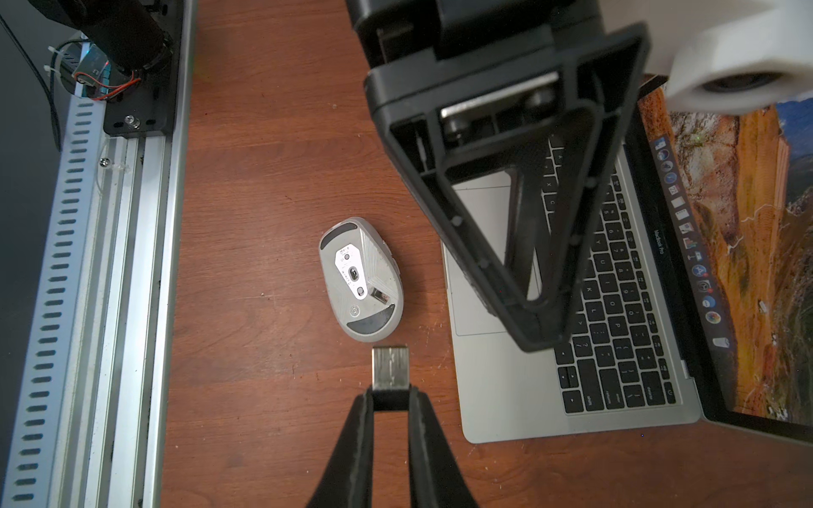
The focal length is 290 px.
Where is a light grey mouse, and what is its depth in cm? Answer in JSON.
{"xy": [361, 279], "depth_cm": 24.6}
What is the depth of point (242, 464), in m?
0.257
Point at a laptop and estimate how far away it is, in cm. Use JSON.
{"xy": [497, 395], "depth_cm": 25.9}
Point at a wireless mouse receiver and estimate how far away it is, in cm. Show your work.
Location: (391, 374)
Edges: (372, 369), (409, 368)
Apparent size = sqrt((409 - 372)^2 + (369 - 368)^2) = 37 px
True size ≈ 1.3 cm
Depth = focal length * true size / apparent size = 290 * 1.3 / 37 = 10.2 cm
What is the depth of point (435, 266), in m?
0.287
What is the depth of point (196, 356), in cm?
27.3
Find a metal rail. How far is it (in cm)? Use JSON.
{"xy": [109, 263], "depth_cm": 28.8}
